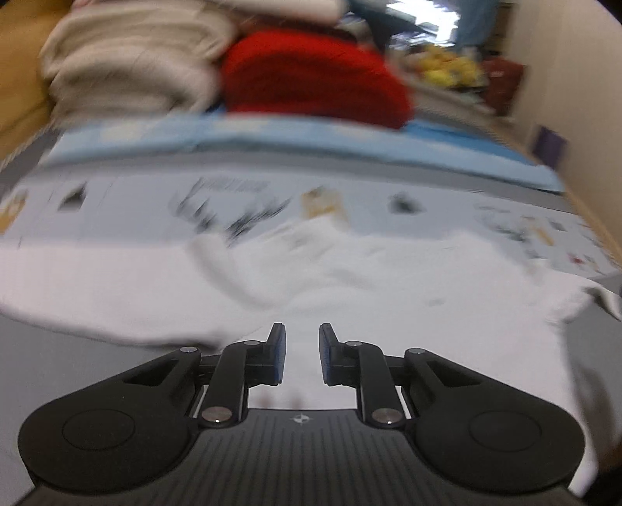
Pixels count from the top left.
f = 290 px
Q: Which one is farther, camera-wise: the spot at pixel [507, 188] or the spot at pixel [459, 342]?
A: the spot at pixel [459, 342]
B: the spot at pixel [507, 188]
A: B: the spot at pixel [507, 188]
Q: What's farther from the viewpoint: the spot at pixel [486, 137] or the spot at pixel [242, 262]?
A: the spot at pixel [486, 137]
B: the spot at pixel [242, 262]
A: A: the spot at pixel [486, 137]
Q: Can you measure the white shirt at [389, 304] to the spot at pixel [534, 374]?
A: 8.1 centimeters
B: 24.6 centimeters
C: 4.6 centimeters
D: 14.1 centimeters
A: B: 24.6 centimeters
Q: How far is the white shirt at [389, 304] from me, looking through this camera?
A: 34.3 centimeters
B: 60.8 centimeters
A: A: 34.3 centimeters
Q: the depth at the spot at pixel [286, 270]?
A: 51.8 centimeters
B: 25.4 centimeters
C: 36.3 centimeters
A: C: 36.3 centimeters
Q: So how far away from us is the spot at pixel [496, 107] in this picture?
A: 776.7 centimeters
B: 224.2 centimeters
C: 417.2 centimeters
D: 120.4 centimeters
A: D: 120.4 centimeters
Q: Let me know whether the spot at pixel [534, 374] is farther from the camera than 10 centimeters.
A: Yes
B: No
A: A: Yes
